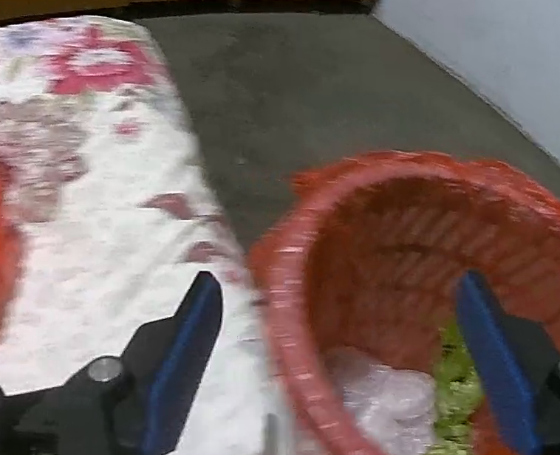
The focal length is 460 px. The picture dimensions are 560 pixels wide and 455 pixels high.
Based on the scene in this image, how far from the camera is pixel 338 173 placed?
318 mm

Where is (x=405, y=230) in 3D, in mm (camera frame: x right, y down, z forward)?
(103, 3, 362)

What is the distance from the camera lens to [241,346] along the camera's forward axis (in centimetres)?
20.8

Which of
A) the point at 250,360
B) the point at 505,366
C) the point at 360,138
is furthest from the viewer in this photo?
the point at 360,138

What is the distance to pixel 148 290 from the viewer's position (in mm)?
222

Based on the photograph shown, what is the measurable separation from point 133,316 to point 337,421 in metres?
0.11

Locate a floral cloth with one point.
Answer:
(100, 159)

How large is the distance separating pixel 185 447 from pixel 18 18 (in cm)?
166.5

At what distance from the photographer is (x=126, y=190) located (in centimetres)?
26.6

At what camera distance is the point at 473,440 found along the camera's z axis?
0.36m

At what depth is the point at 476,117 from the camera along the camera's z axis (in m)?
1.46

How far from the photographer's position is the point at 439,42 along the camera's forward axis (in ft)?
5.50

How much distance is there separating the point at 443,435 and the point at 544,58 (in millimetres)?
1390

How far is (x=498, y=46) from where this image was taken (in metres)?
1.43

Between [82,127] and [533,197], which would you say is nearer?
[82,127]

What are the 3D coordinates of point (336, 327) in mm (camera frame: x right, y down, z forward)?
(50, 92, 408)

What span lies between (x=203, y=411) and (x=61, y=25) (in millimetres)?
393

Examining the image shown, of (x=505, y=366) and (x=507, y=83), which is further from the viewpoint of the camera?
(x=507, y=83)
